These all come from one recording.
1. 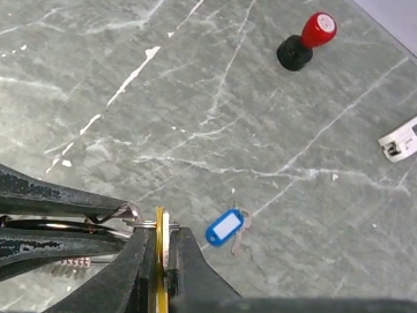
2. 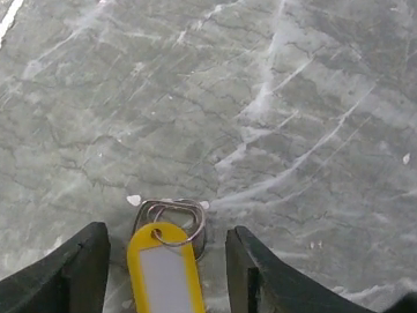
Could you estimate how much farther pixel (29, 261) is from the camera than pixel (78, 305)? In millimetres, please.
44
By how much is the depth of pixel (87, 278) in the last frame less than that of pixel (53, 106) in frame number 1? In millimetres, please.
331
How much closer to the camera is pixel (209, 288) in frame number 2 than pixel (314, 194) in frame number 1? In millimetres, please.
383
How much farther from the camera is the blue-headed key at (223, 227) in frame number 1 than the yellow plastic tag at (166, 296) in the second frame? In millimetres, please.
324
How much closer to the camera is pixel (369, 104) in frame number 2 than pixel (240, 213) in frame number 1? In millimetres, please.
321
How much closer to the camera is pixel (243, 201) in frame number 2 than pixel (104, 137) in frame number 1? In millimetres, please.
299
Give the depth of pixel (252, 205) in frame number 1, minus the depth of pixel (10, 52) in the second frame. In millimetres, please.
343
